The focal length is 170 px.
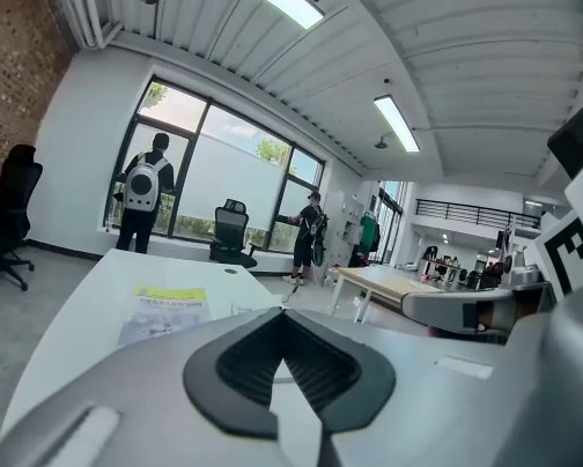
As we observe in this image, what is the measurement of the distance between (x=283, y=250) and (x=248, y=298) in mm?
2920

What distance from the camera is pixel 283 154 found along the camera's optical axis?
9.910 ft

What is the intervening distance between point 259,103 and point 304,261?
2647 millimetres

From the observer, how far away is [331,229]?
317.2cm

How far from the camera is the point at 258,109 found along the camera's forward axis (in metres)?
2.219

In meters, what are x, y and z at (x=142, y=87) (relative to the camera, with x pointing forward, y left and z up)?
(1.300, 1.836, 1.824)

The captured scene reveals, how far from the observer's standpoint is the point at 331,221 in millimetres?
3202

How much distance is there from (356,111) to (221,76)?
194.2 cm

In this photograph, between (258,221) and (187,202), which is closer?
(187,202)

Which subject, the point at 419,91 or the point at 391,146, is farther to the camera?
the point at 391,146

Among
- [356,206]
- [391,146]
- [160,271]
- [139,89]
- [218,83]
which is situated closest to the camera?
[160,271]

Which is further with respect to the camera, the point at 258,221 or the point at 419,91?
the point at 258,221

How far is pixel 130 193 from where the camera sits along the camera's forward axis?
1.132m

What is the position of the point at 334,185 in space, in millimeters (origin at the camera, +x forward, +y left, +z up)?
(3534, -918, 1003)

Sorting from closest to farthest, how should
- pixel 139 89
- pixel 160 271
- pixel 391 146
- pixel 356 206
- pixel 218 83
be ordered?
pixel 160 271 < pixel 139 89 < pixel 218 83 < pixel 391 146 < pixel 356 206

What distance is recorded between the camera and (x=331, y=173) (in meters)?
3.417

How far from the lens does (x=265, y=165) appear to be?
112.05 inches

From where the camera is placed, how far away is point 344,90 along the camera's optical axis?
1790mm

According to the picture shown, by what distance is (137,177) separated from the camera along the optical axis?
3.679 ft

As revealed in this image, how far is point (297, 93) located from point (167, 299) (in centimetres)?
276.6

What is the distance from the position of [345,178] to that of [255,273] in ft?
9.058

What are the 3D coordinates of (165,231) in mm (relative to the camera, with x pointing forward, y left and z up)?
(2074, 1733, 8)

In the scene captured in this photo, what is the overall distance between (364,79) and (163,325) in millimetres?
2540
